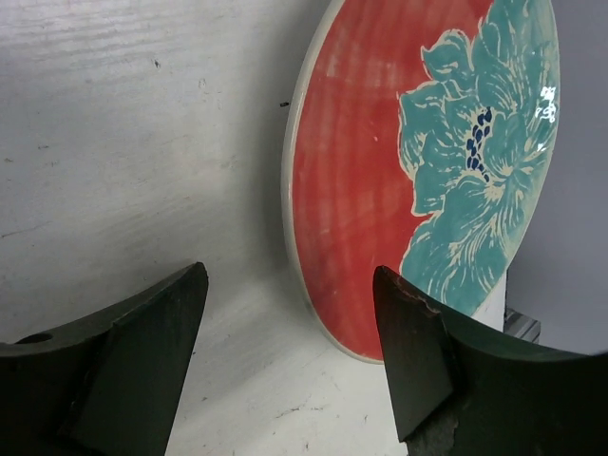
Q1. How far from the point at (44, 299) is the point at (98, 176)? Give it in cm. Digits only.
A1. 4.4

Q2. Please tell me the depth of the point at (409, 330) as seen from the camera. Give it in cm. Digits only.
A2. 10.1

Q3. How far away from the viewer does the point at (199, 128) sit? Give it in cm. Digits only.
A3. 13.6

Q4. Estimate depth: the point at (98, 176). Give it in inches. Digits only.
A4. 4.7

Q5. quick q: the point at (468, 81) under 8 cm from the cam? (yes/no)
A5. No.

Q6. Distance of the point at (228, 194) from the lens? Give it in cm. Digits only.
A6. 15.0

